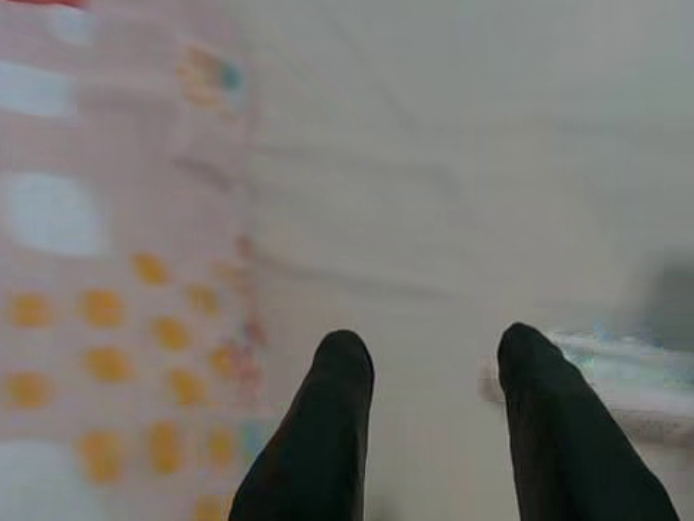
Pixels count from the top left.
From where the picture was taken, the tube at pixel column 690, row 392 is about 22 centimeters away.
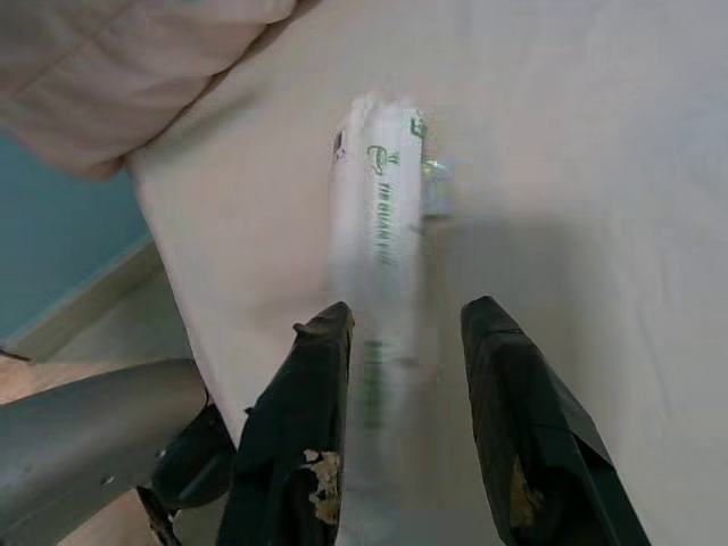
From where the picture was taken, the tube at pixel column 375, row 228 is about 14 centimeters away.
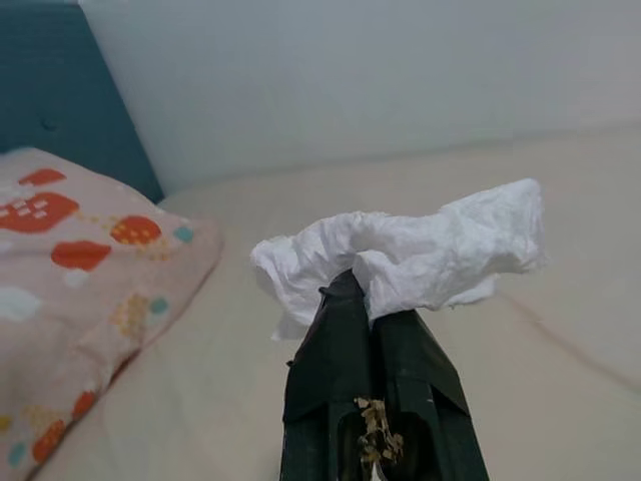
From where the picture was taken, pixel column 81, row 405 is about 43 centimeters away.
